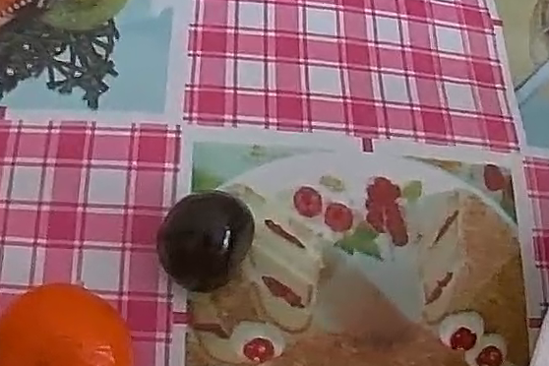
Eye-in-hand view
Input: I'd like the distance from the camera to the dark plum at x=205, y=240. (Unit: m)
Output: ~0.158 metres
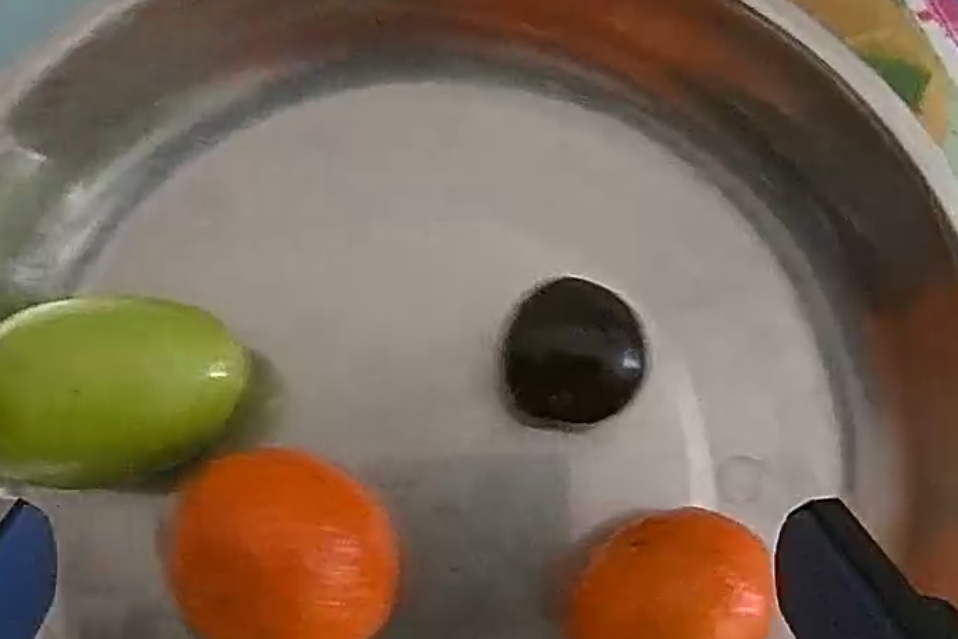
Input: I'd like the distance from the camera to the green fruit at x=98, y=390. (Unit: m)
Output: ~0.142 metres
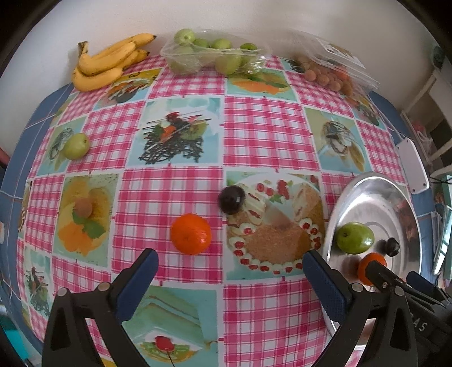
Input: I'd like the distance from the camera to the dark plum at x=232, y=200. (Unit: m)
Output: ~0.155 metres
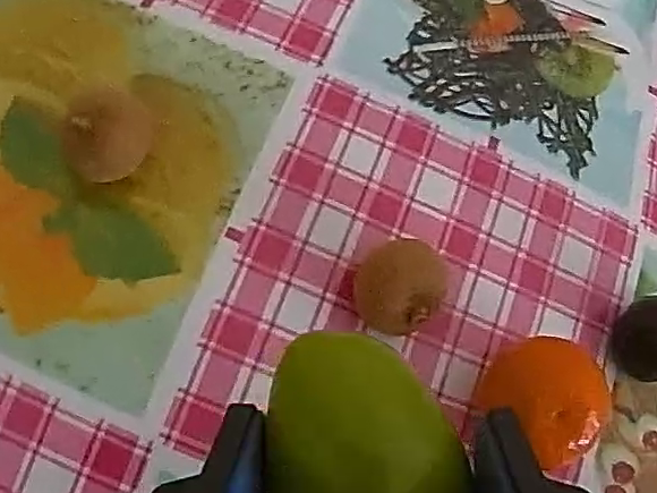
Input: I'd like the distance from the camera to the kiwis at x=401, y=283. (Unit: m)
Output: ~0.179 metres
